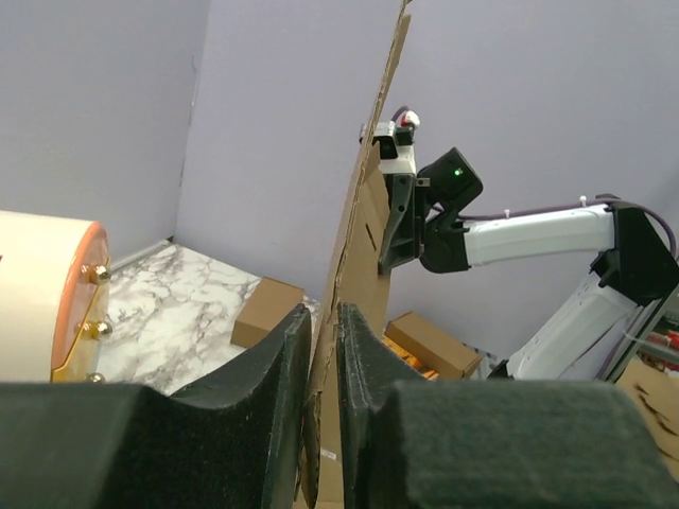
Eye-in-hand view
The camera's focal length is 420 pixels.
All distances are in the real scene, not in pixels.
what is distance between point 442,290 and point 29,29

Roughly 82.9 cm in a straight line.

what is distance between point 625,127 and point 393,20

Roughly 46.6 cm in a straight line.

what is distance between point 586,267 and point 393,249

Roughly 58.7 cm in a straight line.

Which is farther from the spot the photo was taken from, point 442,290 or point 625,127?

Point 442,290 is the farther one.

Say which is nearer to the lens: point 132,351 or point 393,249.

Point 393,249 is in front.

